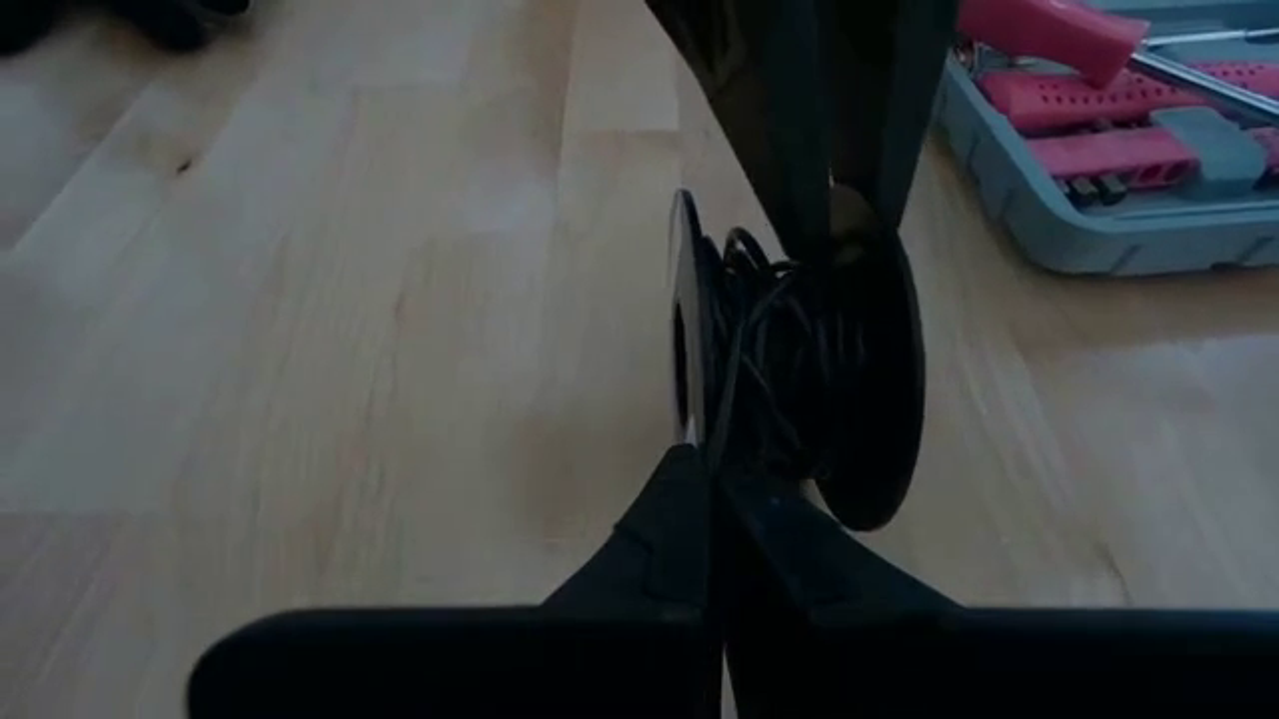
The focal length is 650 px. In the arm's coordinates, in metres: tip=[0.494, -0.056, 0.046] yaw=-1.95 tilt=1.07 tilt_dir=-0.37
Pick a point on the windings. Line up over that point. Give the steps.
Windings: pixel (744, 428)
Spot straight below the gripper: (691, 574)
Error right in the image ≈ 0.007 m
Error up in the image ≈ 0.009 m
Image right, in the arm's axes = (cos(yaw), sin(yaw)) = (cos(-1.95), sin(-1.95)) = (-0.370, -0.929)
Image up, in the arm's axes = (-sin(yaw), cos(yaw)) = (0.929, -0.370)
Move = error right · image right + error up · image up = 0.007 · (-0.370, -0.929) + 0.009 · (0.929, -0.370) = (0.006, -0.010) m
Goal = tip + move = (0.494, -0.056) + (0.006, -0.010) = (0.500, -0.066) m
Length of the move = √(0.006² + (-0.010)²) = 0.012 m
Lined up before moving (within 0.02 m)? 0.012 < 0.02, so yes
